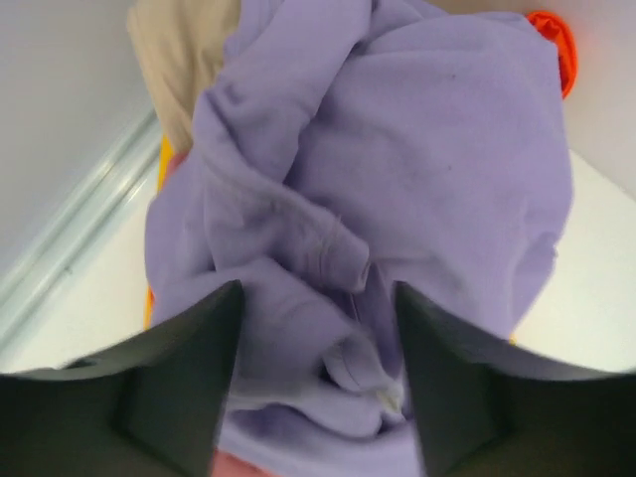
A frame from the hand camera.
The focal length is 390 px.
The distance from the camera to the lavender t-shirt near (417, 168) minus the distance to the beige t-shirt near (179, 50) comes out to -7.7 cm.
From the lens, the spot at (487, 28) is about 17.5 cm away.
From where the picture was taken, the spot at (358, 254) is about 15.5 cm away.
